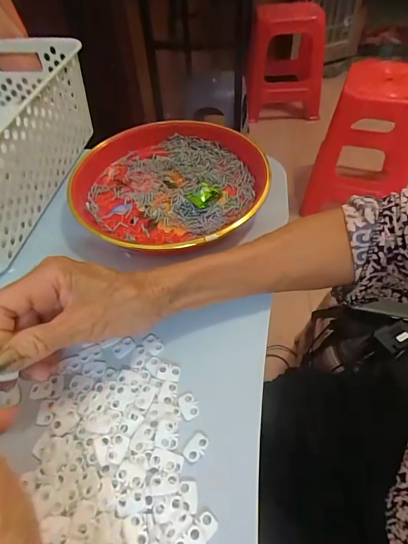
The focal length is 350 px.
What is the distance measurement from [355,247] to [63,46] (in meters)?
0.430

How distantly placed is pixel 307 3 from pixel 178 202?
2.432 metres

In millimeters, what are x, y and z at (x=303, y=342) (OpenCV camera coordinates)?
(301, 214, 1055)

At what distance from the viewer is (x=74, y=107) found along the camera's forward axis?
429 mm

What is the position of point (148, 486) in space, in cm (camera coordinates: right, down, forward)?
(-3.6, 13.7, 22.4)

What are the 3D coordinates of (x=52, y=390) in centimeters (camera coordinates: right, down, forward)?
(-11.8, 9.2, 27.1)

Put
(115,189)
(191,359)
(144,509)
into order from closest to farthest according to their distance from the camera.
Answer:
(144,509) → (191,359) → (115,189)

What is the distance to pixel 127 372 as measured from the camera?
0.902 ft

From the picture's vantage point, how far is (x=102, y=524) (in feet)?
0.693

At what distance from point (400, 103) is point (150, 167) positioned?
1.076m

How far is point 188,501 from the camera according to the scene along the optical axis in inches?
8.66

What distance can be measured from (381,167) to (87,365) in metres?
1.814

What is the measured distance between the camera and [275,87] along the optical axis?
220.8 centimetres

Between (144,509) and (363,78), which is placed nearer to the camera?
(144,509)

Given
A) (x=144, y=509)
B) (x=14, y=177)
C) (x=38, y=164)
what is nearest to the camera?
(x=144, y=509)

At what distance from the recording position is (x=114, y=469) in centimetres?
23.2

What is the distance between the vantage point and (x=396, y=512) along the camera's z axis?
28.5 cm

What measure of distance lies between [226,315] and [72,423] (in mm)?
147

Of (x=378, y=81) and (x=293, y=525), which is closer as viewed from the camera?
(x=293, y=525)

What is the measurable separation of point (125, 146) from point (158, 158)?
0.157 ft

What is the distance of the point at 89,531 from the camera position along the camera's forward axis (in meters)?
0.208

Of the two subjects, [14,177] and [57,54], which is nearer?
[14,177]

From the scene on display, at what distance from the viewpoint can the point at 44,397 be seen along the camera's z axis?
0.268 meters
